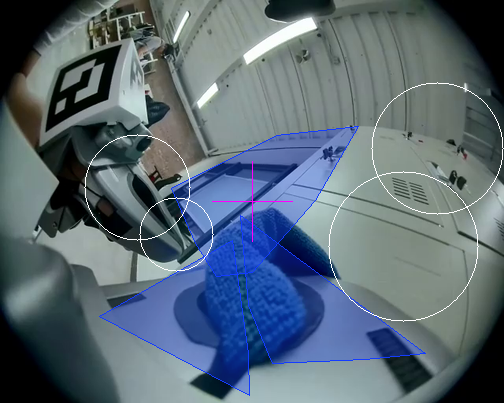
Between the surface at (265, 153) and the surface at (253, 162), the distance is 0.56 m.
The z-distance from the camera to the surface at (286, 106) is 1.81 m.
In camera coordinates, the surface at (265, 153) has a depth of 2.57 m.
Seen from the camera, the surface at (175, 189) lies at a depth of 3.30 m.
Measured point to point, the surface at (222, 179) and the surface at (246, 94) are 2.13 m apart.
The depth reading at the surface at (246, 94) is 2.11 m.
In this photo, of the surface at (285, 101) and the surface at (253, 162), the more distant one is the surface at (253, 162).
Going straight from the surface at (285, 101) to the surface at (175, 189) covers 3.66 m.
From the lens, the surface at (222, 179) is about 3.10 m away.
